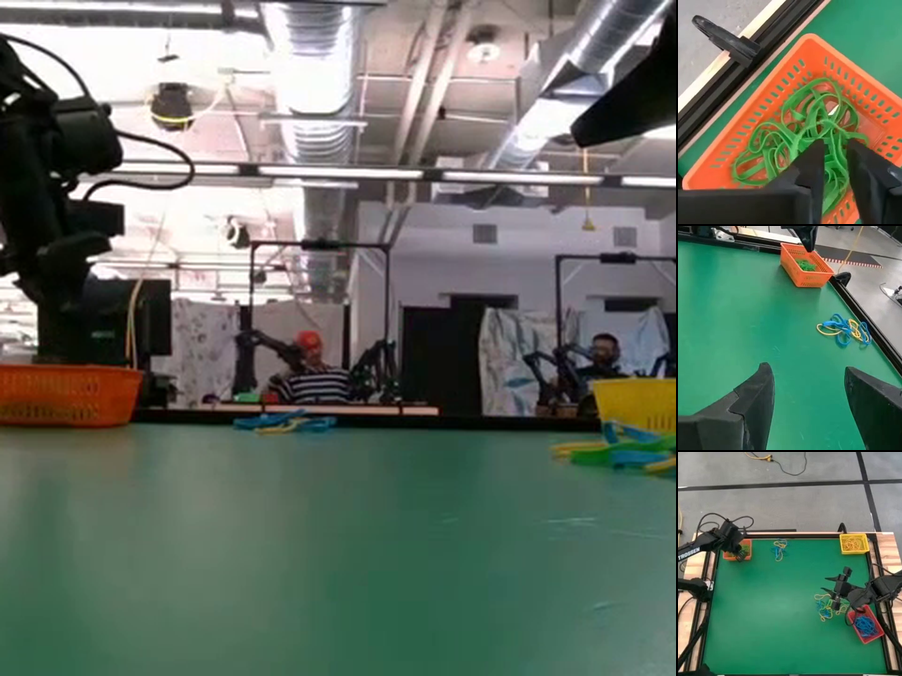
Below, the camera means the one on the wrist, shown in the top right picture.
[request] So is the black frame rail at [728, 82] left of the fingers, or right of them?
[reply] Left.
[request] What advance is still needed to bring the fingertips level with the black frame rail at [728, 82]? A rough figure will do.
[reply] Approximately 10 cm.
